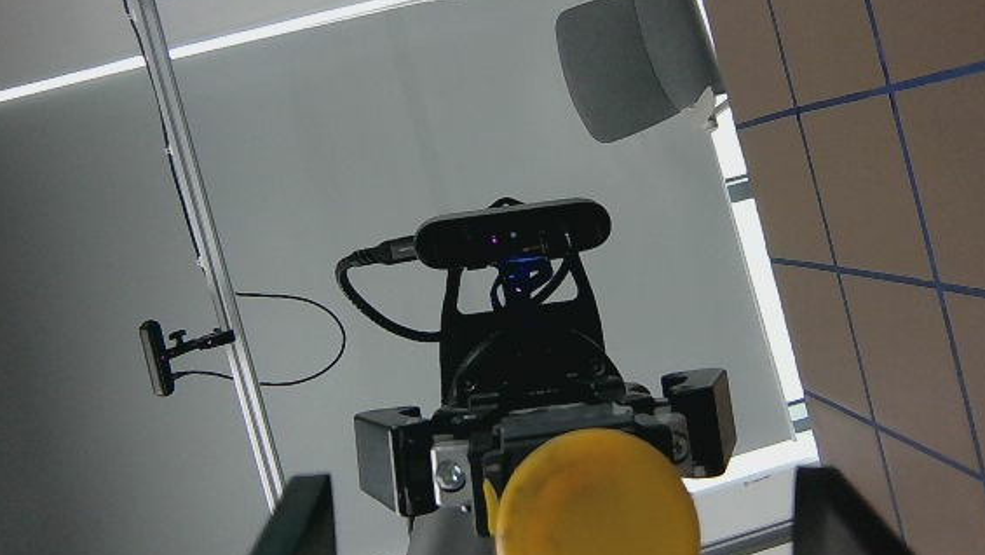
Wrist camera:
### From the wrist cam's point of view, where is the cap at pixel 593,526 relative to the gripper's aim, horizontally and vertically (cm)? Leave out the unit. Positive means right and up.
0.9, -1.5

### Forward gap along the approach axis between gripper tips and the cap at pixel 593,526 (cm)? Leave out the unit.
1.5

